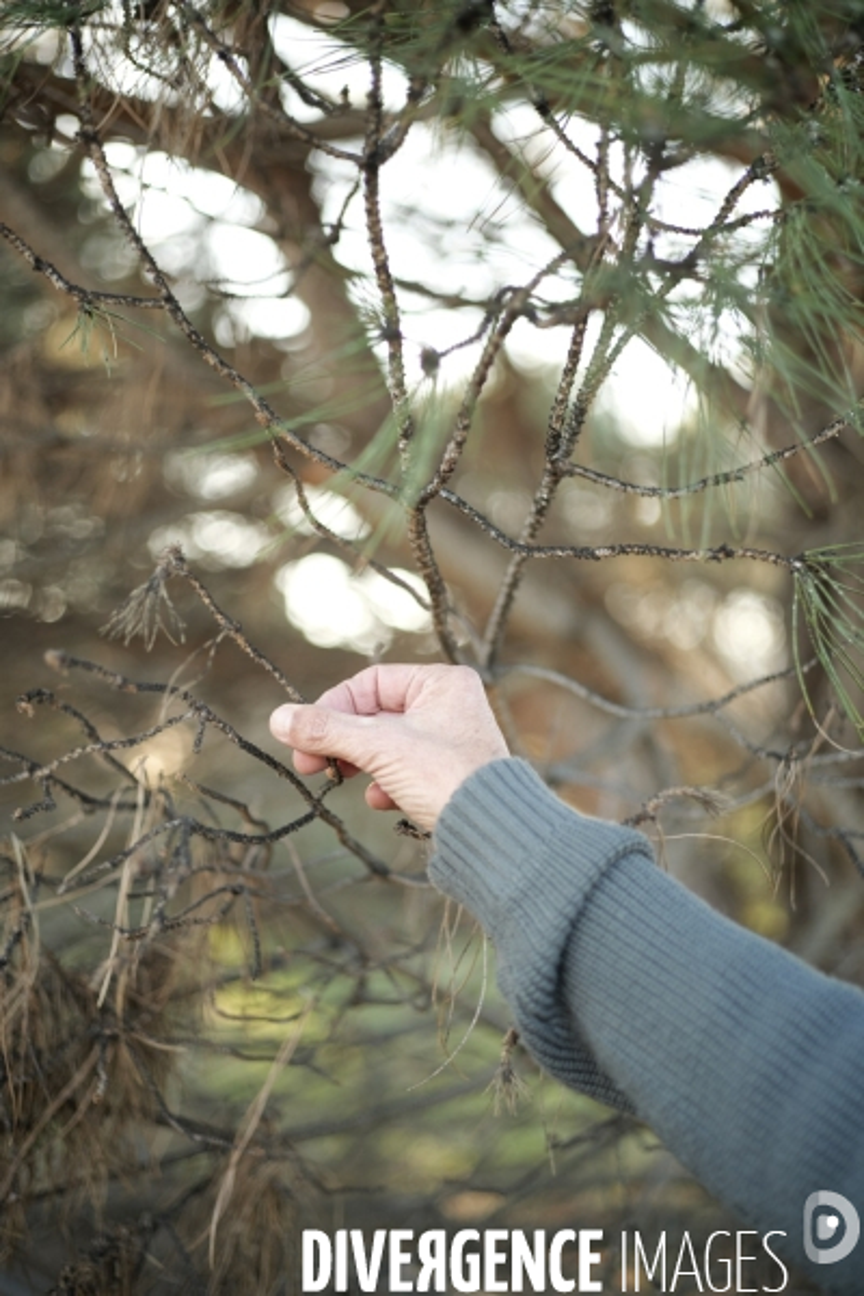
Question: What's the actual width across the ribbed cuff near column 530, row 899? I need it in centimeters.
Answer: 8.8 cm.

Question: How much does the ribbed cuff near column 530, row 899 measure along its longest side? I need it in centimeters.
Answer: 16.0 cm.

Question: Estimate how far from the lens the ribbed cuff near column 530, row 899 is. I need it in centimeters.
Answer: 66.6 cm.

